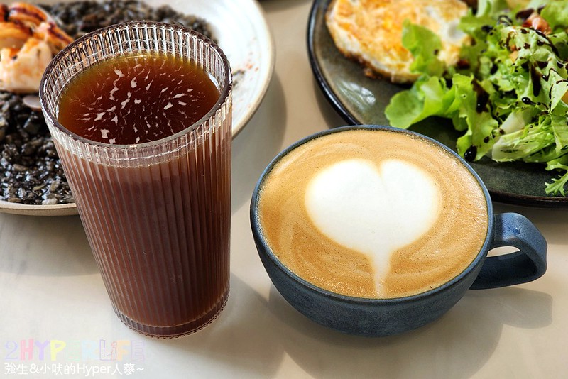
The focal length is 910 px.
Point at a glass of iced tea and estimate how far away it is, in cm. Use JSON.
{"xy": [148, 166], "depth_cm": 38.4}
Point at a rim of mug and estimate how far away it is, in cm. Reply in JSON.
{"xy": [367, 299], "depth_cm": 40.4}
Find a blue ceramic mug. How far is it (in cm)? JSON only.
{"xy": [402, 302], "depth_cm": 40.4}
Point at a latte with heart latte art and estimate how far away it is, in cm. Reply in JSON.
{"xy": [373, 214], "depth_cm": 44.1}
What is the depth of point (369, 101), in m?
0.579
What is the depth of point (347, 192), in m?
0.452
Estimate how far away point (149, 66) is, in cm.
42.5
